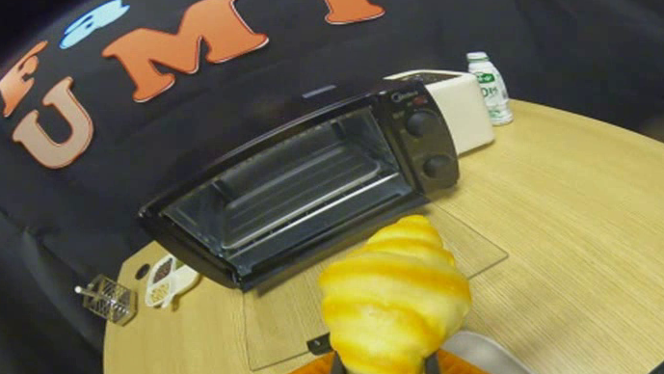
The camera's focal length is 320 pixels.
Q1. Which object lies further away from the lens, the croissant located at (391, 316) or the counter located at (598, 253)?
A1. counter

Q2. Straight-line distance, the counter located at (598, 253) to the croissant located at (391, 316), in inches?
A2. 10.5

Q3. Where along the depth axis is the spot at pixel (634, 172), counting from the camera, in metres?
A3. 0.287

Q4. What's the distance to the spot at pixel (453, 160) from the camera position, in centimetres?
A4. 36.8

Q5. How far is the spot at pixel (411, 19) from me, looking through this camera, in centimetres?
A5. 81.8

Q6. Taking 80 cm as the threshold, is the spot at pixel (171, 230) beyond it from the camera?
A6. No.

